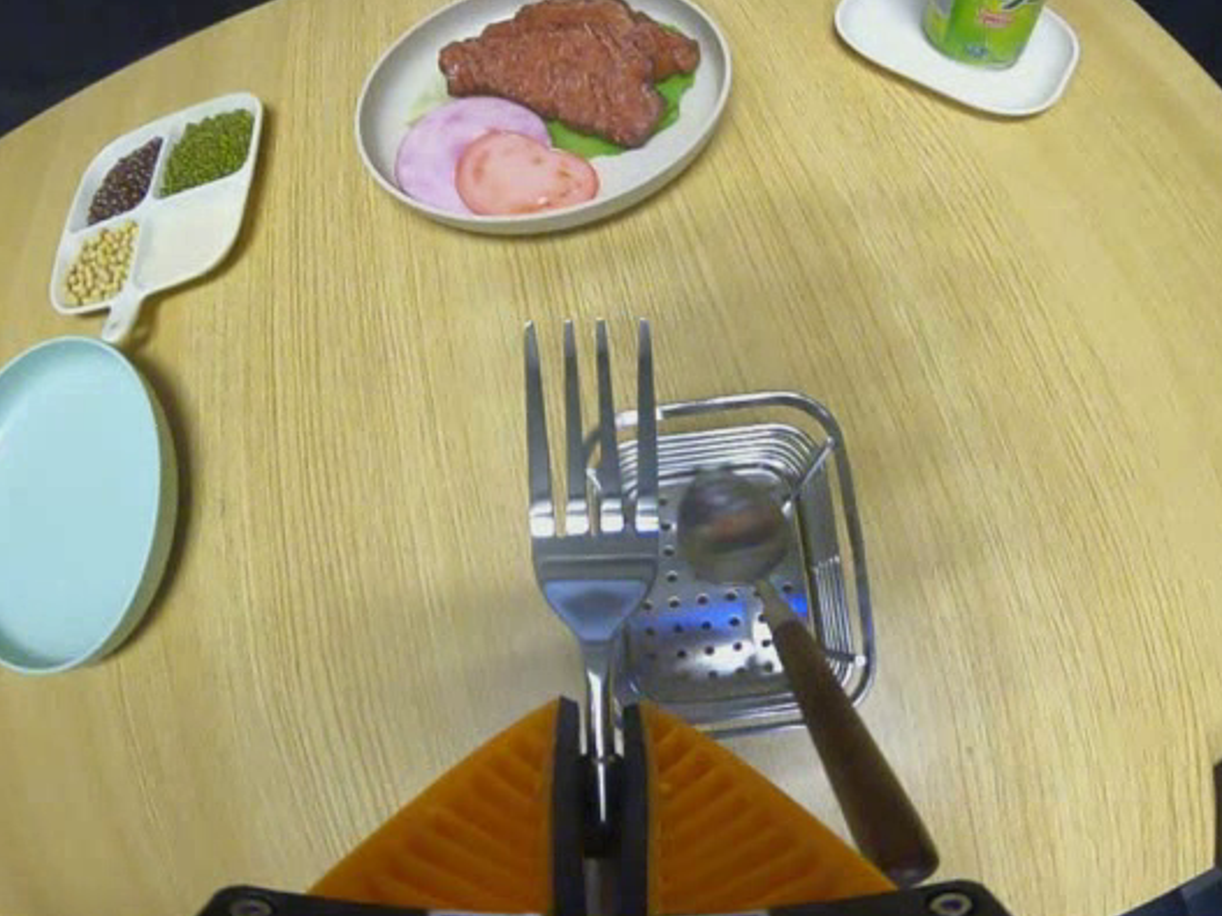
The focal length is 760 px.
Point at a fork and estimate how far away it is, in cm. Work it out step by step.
Pixel: (599, 576)
Endpoints: (536, 576), (656, 572)
Apparent size = sqrt((656 - 536)^2 + (576 - 572)^2) = 120 px
True size ≈ 2.5 cm
Depth = focal length * true size / apparent size = 760 * 2.5 / 120 = 15.8 cm
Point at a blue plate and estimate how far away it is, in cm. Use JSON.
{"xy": [54, 506], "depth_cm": 34.5}
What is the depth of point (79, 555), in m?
0.332
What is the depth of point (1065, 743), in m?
0.240
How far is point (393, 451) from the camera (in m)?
0.330
